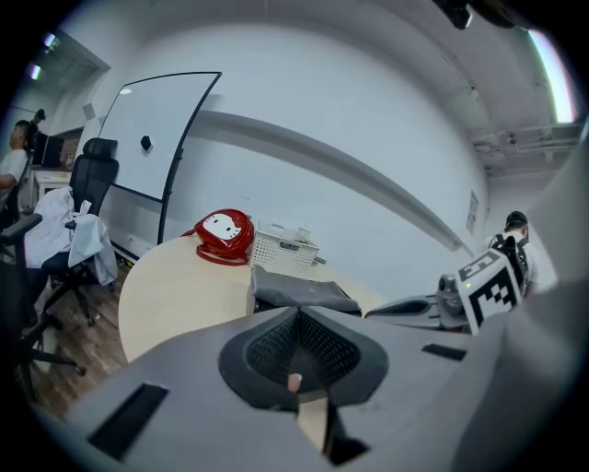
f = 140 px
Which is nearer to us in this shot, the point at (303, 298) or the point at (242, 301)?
the point at (303, 298)
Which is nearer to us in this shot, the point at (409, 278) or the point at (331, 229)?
the point at (331, 229)
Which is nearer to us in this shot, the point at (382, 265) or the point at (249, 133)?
the point at (249, 133)
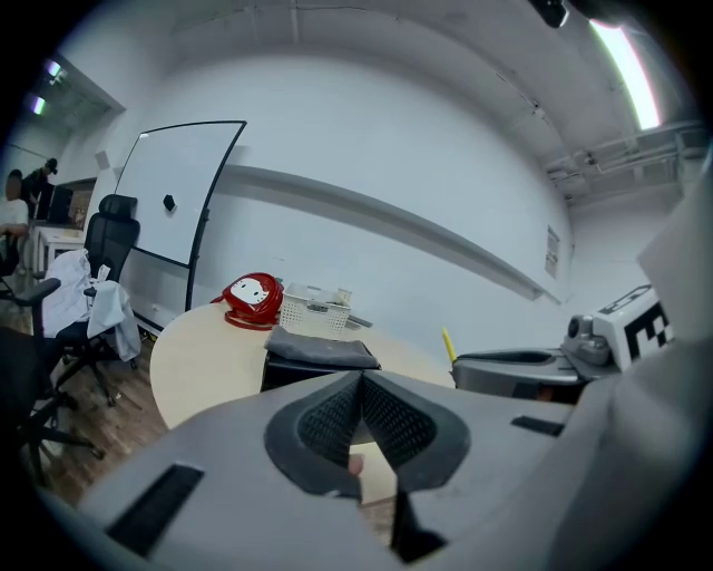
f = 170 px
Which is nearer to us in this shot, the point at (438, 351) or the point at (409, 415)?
the point at (409, 415)
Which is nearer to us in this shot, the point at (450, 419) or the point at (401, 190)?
the point at (450, 419)
